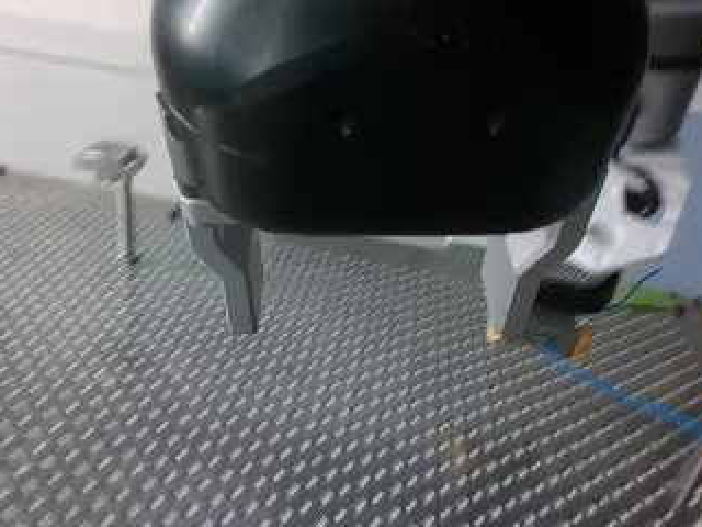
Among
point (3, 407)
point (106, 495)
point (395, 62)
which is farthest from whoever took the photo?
point (3, 407)

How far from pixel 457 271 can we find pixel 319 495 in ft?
1.176

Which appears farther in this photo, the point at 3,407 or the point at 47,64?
the point at 47,64

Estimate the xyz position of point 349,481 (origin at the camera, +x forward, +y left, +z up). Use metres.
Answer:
(0.400, 0.001, -0.132)

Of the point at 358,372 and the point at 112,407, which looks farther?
the point at 358,372

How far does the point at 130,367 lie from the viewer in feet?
1.535

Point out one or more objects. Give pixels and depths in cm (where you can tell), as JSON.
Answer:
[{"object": "clip-topped post", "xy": [126, 222], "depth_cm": 59.4}, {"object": "blue cable", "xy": [624, 394]}]

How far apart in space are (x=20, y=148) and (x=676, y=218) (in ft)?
3.892

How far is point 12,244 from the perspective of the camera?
23.72 inches

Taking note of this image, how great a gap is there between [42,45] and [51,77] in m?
0.053

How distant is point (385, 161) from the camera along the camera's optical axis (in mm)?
88

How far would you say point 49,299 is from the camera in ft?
1.738

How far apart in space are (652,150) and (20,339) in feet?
1.405

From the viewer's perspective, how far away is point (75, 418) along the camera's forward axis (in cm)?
41.3

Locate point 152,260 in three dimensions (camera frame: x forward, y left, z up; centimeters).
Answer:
(61.7, 18.5, 0.3)

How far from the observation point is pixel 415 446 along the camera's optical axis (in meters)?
0.439

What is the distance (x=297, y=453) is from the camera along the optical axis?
1.365ft

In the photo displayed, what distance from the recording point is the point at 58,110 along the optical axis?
3.784ft
